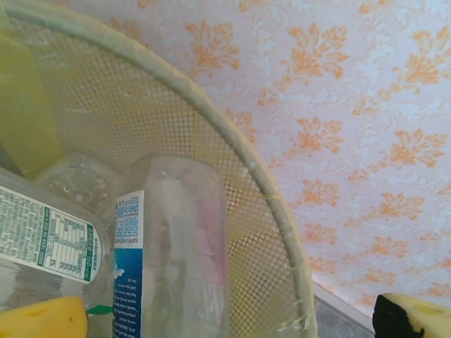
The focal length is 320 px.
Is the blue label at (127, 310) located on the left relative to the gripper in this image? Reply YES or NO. YES.
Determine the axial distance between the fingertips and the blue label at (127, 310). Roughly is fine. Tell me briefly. Estimated 43 millimeters.
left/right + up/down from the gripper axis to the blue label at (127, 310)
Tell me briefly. Move 48 millimeters to the left and 45 millimeters down.
